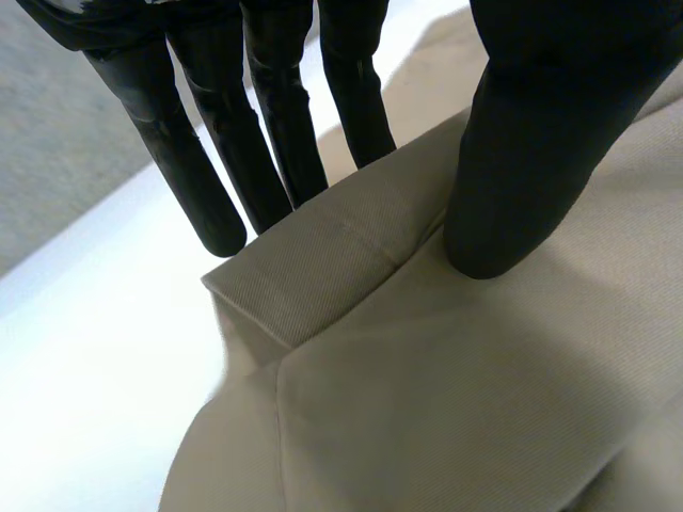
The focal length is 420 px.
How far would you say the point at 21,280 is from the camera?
22.19 inches

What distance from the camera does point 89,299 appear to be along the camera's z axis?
451mm

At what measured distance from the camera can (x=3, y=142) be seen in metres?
0.550

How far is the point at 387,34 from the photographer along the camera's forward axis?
21.38 inches

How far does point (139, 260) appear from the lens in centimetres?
45.8

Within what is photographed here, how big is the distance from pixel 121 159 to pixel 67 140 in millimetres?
71

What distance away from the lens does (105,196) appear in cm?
63.6

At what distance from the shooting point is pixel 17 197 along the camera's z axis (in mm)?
581

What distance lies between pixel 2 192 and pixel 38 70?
17.3cm

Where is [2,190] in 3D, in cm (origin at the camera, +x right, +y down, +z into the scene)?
(-46.7, -9.5, 57.0)

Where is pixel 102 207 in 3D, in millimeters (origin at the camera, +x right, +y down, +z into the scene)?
(-353, -77, 613)

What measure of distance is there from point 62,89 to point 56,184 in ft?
0.433

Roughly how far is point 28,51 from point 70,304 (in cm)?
33.6

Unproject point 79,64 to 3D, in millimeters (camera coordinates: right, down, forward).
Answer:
(-354, -263, 559)

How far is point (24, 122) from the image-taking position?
1.814 ft

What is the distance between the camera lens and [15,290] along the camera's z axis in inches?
21.54
